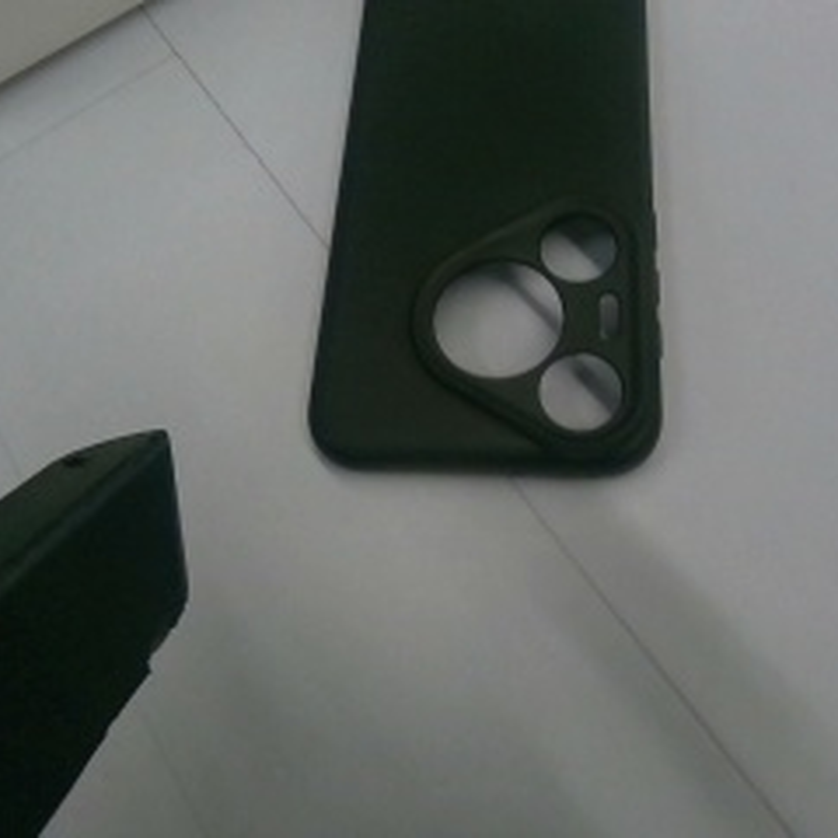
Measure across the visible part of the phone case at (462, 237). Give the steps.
Real span ≈ 7.7 cm
Edge pixels: (333, 237), (654, 237)
Apparent span = 654 - 333 = 321 px
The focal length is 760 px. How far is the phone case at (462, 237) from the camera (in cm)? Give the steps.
Distance = focal length * real span / apparent span = 760 * 7.7 / 321 = 18.2 cm
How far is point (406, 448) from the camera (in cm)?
16.5
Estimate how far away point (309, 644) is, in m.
0.161
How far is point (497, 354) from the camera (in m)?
0.181
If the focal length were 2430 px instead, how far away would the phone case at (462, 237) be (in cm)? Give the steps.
Distance = focal length * real span / apparent span = 2430 * 7.7 / 321 = 58.3 cm
